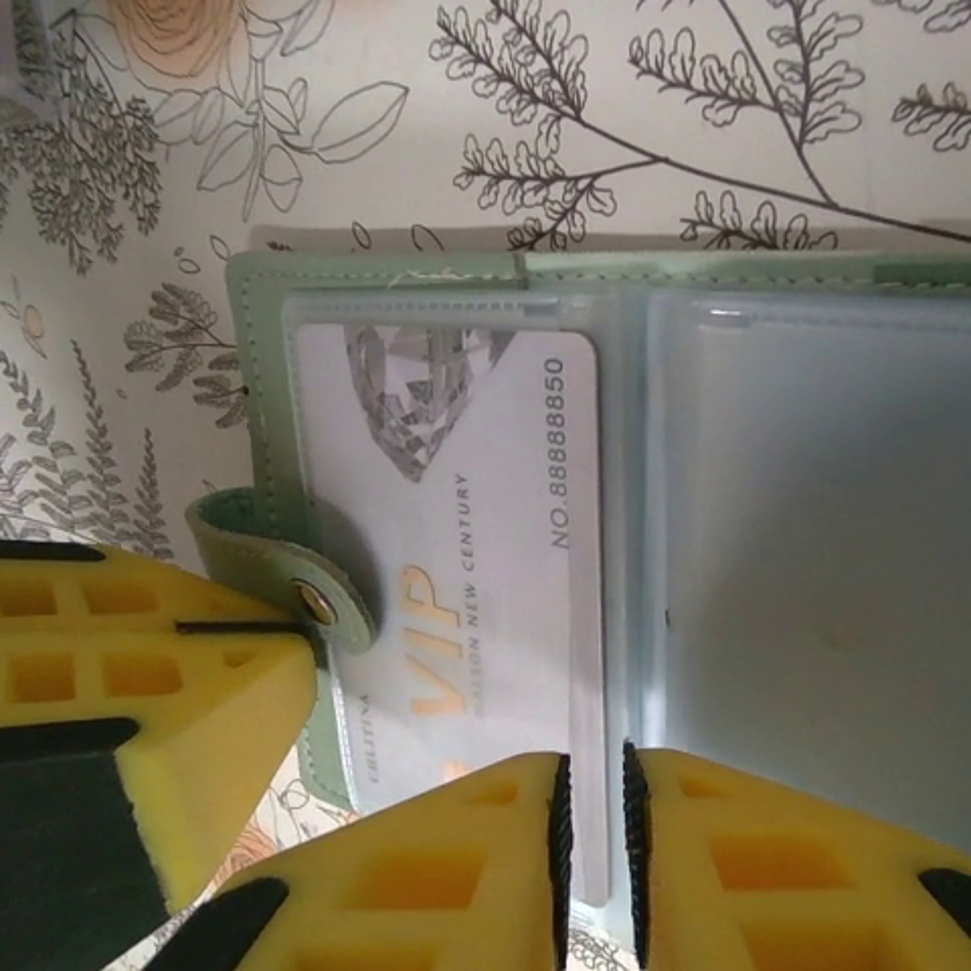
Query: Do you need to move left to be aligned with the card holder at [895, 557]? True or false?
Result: false
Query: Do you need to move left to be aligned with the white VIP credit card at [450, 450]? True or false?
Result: true
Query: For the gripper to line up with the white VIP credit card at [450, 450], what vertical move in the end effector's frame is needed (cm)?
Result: up: 3 centimetres
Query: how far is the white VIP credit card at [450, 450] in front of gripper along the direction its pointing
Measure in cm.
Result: 3 centimetres
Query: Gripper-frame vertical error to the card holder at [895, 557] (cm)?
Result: up: 3 centimetres
